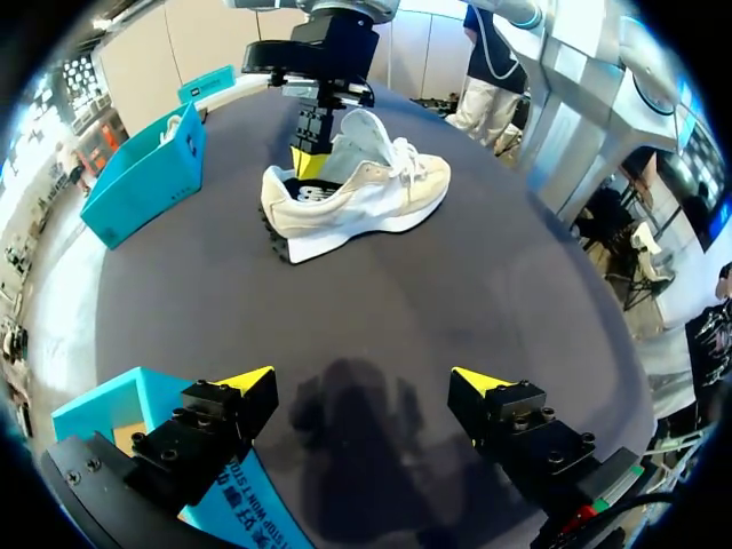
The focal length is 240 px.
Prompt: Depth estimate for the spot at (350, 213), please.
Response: Measured from the camera, the spot at (350, 213) is 27.4 cm away.

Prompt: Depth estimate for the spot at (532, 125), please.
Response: Measured from the camera, the spot at (532, 125) is 54.3 cm away.

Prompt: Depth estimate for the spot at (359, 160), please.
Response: Measured from the camera, the spot at (359, 160) is 30.0 cm away.

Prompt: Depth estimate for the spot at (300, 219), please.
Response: Measured from the camera, the spot at (300, 219) is 25.7 cm away.

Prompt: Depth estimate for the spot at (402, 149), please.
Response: Measured from the camera, the spot at (402, 149) is 28.7 cm away.

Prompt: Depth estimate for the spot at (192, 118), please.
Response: Measured from the camera, the spot at (192, 118) is 41.4 cm away.

